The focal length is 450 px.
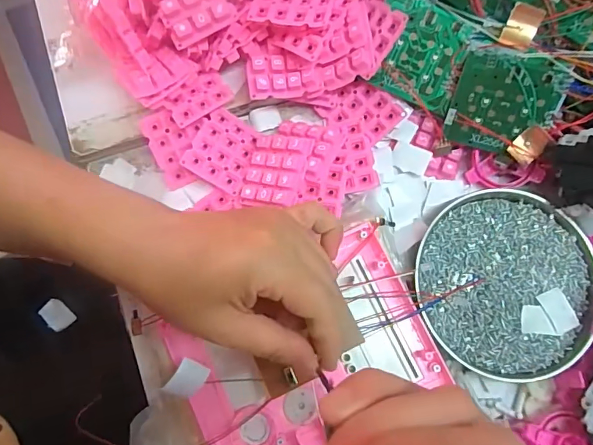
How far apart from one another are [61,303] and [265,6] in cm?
31.6

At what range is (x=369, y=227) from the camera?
0.32 meters

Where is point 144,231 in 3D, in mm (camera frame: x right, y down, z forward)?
(-79, 5, 232)

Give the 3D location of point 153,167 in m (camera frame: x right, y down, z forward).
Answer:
(-0.119, -0.046, 0.371)

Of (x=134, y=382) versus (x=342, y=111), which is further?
(x=134, y=382)

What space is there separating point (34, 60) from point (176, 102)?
1202mm

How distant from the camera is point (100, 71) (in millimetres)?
373

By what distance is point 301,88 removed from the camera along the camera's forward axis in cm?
34.6

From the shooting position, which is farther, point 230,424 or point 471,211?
point 471,211

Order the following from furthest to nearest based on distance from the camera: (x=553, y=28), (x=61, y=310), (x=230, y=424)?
(x=61, y=310) → (x=553, y=28) → (x=230, y=424)

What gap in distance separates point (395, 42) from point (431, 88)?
0.05m

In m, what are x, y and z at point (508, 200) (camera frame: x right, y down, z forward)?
(0.166, -0.017, 0.348)

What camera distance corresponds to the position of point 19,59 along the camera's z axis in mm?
1261

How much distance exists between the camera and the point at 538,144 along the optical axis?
328mm

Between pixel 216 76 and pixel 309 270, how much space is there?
8.07 inches

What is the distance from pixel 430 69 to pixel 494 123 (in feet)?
0.21

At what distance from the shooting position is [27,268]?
1.438 feet

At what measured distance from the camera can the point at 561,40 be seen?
1.061 ft

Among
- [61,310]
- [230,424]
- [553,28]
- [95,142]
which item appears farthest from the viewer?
[61,310]

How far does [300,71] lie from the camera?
13.48 inches

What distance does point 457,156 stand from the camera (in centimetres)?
36.0

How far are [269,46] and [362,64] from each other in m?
0.08
